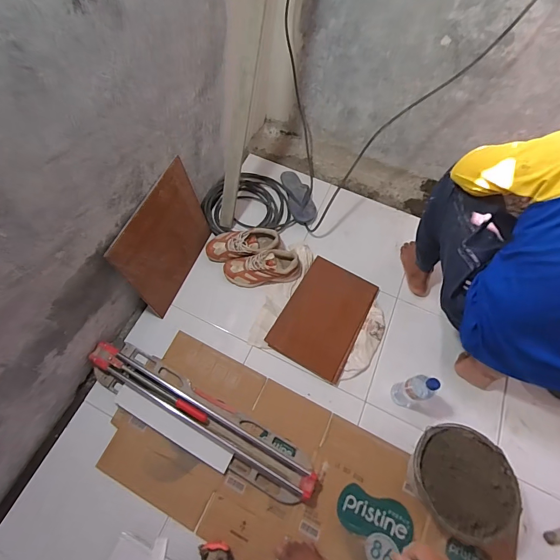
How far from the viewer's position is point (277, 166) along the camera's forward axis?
5.057 ft

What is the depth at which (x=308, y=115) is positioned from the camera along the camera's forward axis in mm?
1601

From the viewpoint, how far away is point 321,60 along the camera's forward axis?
1.37 m

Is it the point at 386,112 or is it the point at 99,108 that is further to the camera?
the point at 386,112

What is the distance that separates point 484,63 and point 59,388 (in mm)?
1676

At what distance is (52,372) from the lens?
0.90m

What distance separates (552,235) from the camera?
33.09 inches

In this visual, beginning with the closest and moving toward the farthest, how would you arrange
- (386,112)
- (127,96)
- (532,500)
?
(127,96) < (532,500) < (386,112)

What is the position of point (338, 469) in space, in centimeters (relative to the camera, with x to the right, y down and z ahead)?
(16.3, 54.6, 108.9)

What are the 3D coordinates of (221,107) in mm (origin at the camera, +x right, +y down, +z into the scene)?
(-212, -615, 1193)

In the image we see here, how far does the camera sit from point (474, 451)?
1000 mm

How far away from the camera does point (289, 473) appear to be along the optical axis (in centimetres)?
105.7

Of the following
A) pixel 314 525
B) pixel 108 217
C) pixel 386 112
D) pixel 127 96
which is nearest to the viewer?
pixel 127 96

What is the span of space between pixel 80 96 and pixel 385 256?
1171mm

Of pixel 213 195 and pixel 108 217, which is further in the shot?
pixel 213 195

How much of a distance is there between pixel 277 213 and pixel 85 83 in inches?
35.86

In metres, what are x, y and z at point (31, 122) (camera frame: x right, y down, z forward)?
(-0.427, -0.272, 0.543)

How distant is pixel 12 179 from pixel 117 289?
1.761ft

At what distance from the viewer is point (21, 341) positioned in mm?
731

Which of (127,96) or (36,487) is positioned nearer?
(127,96)

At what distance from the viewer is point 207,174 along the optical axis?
53.61 inches

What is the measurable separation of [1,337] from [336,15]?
1432mm

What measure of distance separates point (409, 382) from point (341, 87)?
114.0 cm
